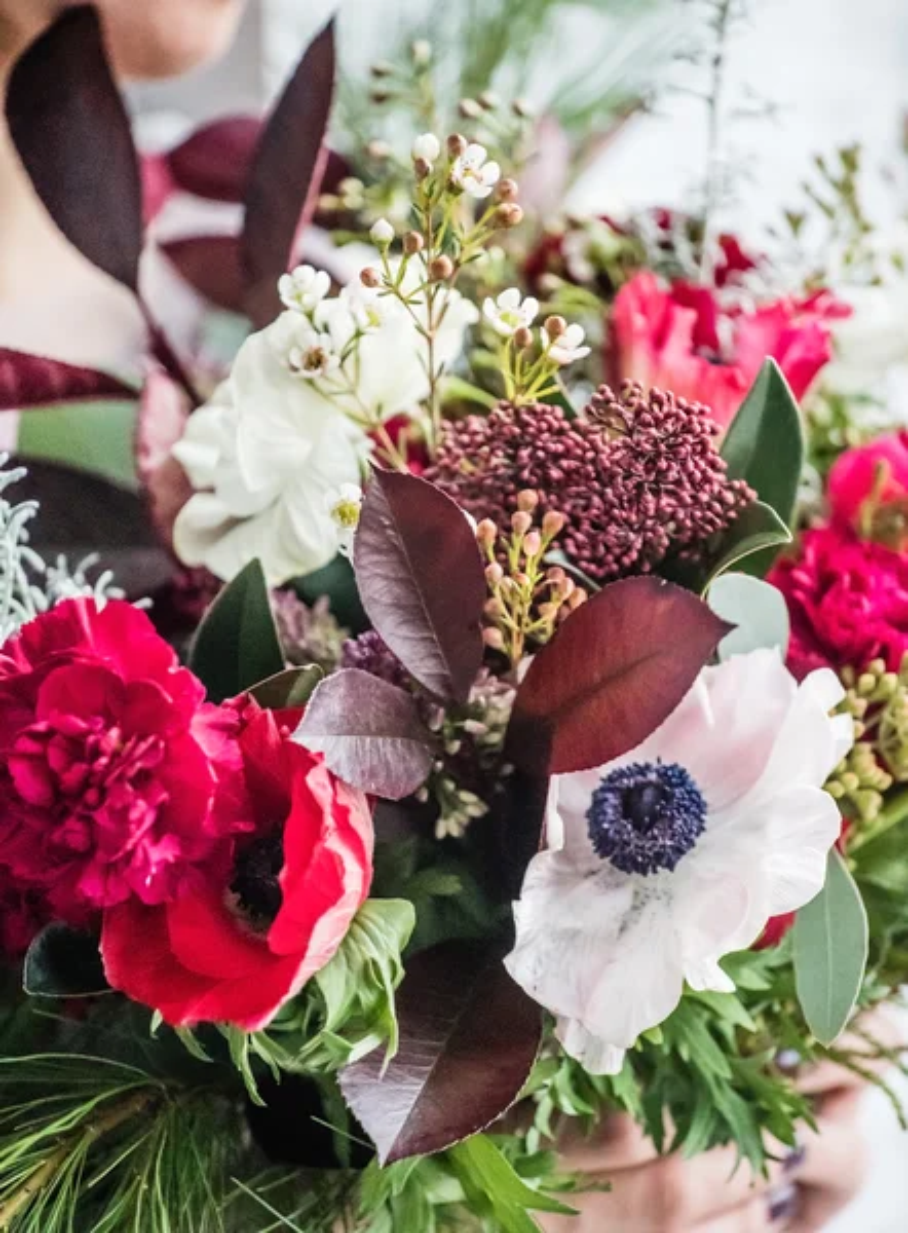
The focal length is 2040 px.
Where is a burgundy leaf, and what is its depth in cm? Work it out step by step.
Location: (286, 175)
Edges: (253, 321), (331, 21)
Size in the image = √((331 − 253)² + (321 − 21)²) = 310 px
Real size ≈ 6.9 cm
Depth = focal length × real size / size in the image = 2040 × 6.9 / 310 = 45.4 cm
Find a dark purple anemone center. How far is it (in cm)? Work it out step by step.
Location: (646, 816)
Edges: (594, 845), (697, 788)
Size in the image = √((697 − 594)² + (845 − 788)²) = 118 px
Real size ≈ 2.1 cm
Depth = focal length × real size / size in the image = 2040 × 2.1 / 118 = 36.3 cm
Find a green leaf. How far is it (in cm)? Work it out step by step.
Location: (830, 952)
Edges: (822, 1042), (837, 851)
Size in the image = √((837 − 822)² + (1042 − 851)²) = 192 px
Real size ≈ 3.6 cm
Depth = focal length × real size / size in the image = 2040 × 3.6 / 192 = 38.2 cm
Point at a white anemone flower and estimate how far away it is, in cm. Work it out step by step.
Location: (678, 855)
Edges: (551, 1012), (826, 670)
Size in the image = √((826 − 551)² + (1012 − 670)²) = 439 px
Real size ≈ 7.8 cm
Depth = focal length × real size / size in the image = 2040 × 7.8 / 439 = 36.2 cm
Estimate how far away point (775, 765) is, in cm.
36.5
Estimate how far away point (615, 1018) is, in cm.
34.7
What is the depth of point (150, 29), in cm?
51.6
